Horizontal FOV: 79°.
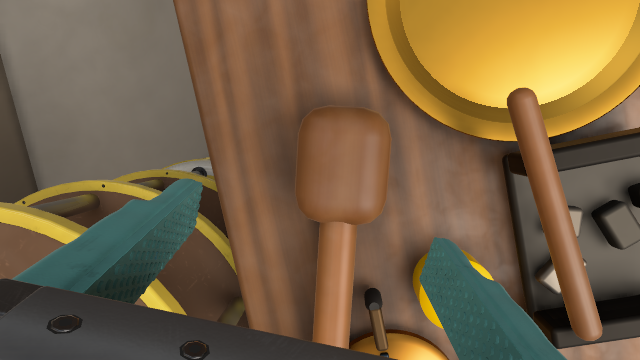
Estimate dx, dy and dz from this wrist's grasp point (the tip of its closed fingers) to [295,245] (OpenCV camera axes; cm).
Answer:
(-3.0, 6.3, 33.7)

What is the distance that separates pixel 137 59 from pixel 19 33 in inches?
16.57

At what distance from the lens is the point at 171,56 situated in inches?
50.65

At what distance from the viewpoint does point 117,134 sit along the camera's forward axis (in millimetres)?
1330

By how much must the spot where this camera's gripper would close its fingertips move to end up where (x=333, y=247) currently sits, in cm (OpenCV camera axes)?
(1.8, 5.3, 26.4)

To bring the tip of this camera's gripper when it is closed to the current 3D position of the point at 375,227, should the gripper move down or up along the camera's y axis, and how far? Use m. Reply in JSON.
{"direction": "down", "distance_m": 0.037}

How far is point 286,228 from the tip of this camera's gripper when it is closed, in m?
0.340

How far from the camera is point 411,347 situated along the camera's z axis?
0.499m

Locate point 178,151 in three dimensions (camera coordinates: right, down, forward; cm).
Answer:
(-48.2, -9.7, 132.0)

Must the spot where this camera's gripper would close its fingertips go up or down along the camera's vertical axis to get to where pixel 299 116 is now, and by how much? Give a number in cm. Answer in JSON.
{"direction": "up", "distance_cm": 10.7}

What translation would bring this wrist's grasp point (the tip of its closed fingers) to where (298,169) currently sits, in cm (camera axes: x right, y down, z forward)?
(-2.2, -3.7, 26.0)

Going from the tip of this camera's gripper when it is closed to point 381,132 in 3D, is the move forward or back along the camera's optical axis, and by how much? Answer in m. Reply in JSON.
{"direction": "forward", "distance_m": 0.242}

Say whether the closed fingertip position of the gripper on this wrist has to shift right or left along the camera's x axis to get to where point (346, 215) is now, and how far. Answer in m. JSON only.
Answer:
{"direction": "right", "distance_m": 0.032}

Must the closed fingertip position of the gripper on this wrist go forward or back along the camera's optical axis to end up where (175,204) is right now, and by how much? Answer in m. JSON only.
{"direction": "back", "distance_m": 0.039}

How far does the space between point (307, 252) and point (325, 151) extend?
0.163 m

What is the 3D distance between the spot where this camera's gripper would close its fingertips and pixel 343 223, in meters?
0.264

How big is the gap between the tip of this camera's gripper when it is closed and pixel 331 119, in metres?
0.257

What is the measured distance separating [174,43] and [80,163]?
533 mm

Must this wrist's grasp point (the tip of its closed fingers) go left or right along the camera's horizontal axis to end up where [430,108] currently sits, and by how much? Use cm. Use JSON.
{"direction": "right", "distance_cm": 13.7}

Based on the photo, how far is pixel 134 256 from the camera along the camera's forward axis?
0.111 metres
